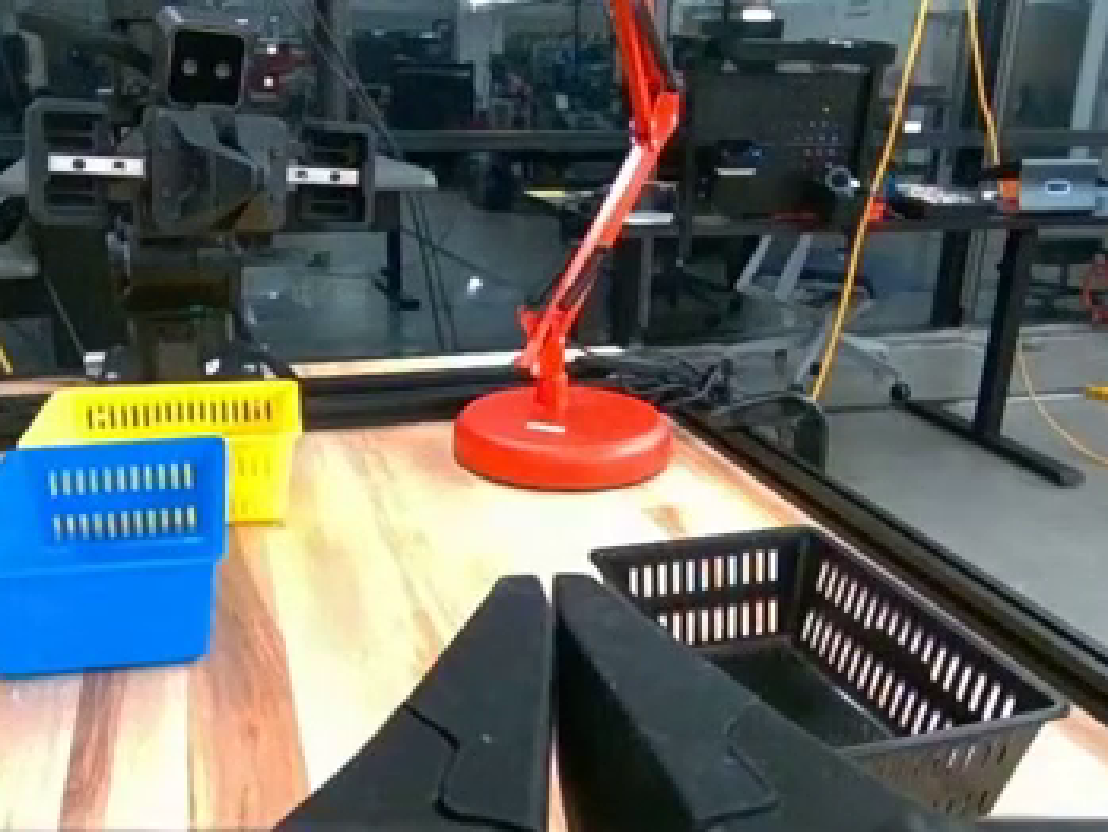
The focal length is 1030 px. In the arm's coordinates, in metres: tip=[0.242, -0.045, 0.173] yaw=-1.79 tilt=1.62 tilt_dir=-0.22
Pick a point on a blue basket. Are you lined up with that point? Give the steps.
Blue basket: pixel (103, 614)
Going straight down, the gripper lands: below the picture
Error right in the picture ≈ -0.161 m
Error up in the picture ≈ 0.298 m
Picture right, in the arm's axes = (cos(yaw), sin(yaw)) = (cos(-1.79), sin(-1.79)) = (-0.217, -0.976)
Picture up, in the arm's axes = (-sin(yaw), cos(yaw)) = (0.976, -0.217)
Move = error right × picture right + error up × picture up = -0.161 × (-0.217, -0.976) + 0.298 × (0.976, -0.217) = (0.326, 0.092) m
Goal = tip + move = (0.242, -0.045) + (0.326, 0.092) = (0.568, 0.047) m
Distance to move = √(0.326² + 0.092²) = 0.339 m
Lined up (within 0.02 m)? 0.339 ≥ 0.02, so no
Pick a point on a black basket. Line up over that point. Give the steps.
Black basket: pixel (779, 608)
Going straight down, the gripper lands: below the picture
Error right in the picture ≈ 0.143 m
Error up in the picture ≈ 0.335 m
Picture right, in the arm's axes = (cos(yaw), sin(yaw)) = (cos(-1.79), sin(-1.79)) = (-0.217, -0.976)
Picture up, in the arm's axes = (-sin(yaw), cos(yaw)) = (0.976, -0.217)
Move = error right × picture right + error up × picture up = 0.143 × (-0.217, -0.976) + 0.335 × (0.976, -0.217) = (0.296, -0.212) m
Goal = tip + move = (0.242, -0.045) + (0.296, -0.212) = (0.538, -0.257) m
Distance to move = √(0.296² + (-0.212)²) = 0.364 m
Lined up before moving (within 0.02 m)? 0.364 ≥ 0.02, so no
